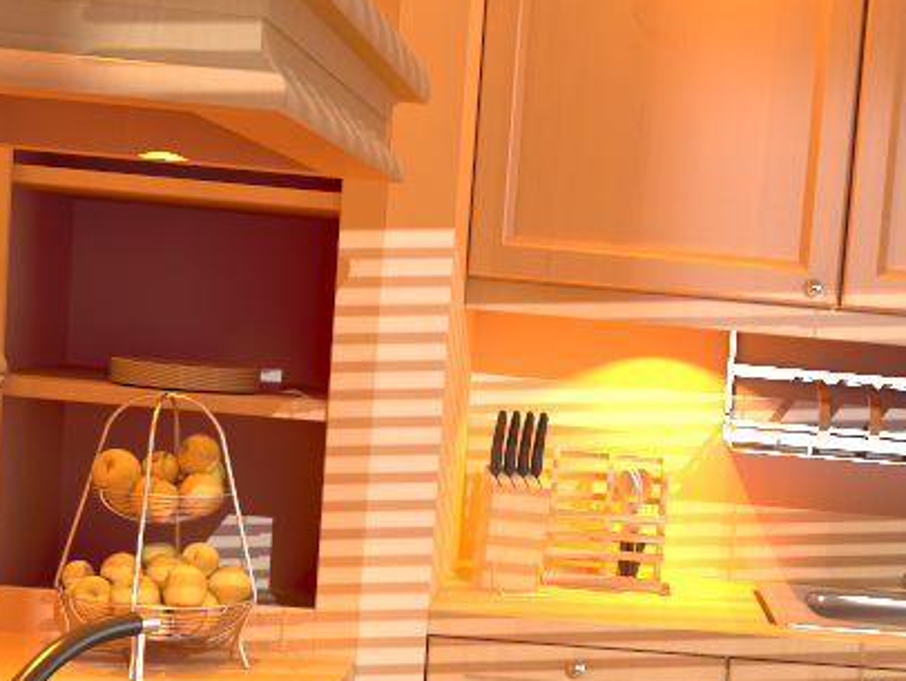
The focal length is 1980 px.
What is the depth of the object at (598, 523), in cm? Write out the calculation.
Edge pixels: (605, 451), (605, 588)
True span ≈ 23.3 cm
Apparent span = 588 - 451 = 137 px
Depth = focal length · true span / apparent span = 1980 · 23.3 / 137 = 336.7 cm
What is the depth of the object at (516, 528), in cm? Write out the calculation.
Edge pixels: (518, 478), (505, 591)
True span ≈ 18.3 cm
Apparent span = √((518 - 505)² + (591 - 478)²) = 114 px
Depth = focal length · true span / apparent span = 1980 · 18.3 / 114 = 317.8 cm
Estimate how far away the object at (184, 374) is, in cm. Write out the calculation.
Edge pixels: (109, 370), (278, 384)
True span ≈ 26.1 cm
Apparent span = √((278 - 109)² + (384 - 370)²) = 170 px
Depth = focal length · true span / apparent span = 1980 · 26.1 / 170 = 304.0 cm
